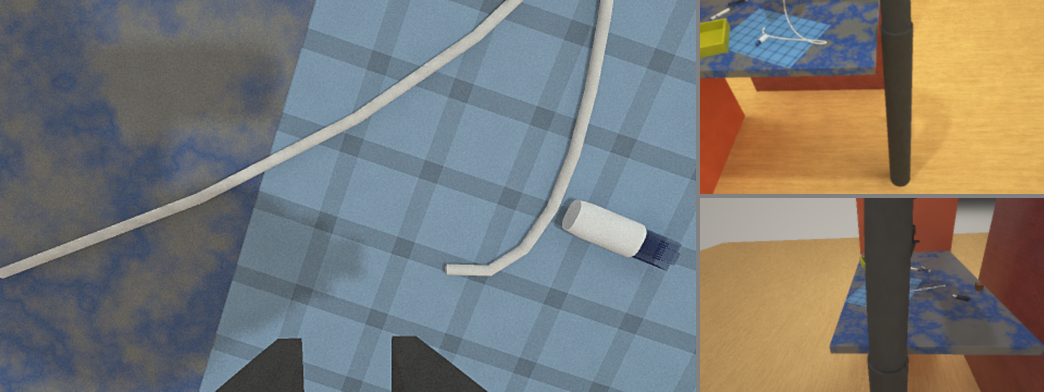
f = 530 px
**I'd like the distance from the camera to the spot at (247, 217).**
21.7 cm

**So how far is the spot at (592, 301) from the plug located at (620, 235)?**
3.4 cm

**Measure the spot at (585, 168) to the spot at (247, 217), straight line.**
13.6 cm

**Distance of the plug located at (620, 235) from the lens?**
19.9 cm

**how far away is the spot at (585, 168) from the camera in this shot**
20.6 cm

